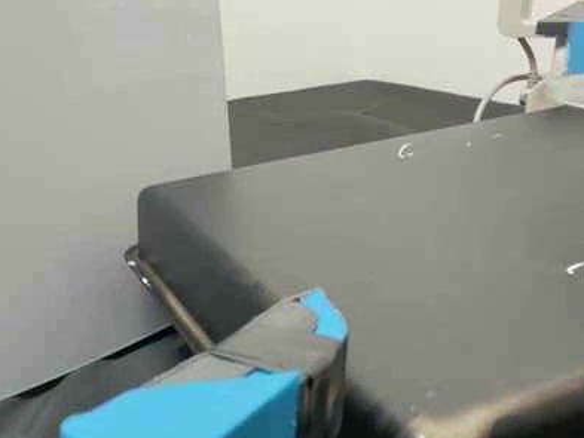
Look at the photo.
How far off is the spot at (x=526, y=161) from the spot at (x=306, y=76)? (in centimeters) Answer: 105.5 centimeters
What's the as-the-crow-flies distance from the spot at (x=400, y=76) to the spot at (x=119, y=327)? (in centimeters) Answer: 104.6 centimeters
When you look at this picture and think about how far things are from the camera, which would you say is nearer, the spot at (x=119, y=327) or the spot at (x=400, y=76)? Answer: The spot at (x=119, y=327)
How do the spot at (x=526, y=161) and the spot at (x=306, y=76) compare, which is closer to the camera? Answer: The spot at (x=526, y=161)
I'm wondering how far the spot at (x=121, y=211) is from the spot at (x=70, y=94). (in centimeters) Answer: 8.1 centimeters
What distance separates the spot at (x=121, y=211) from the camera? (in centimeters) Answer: 41.4 centimeters
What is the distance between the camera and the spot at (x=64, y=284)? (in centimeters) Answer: 40.5 centimeters
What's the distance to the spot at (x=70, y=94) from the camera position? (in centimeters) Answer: 37.2 centimeters
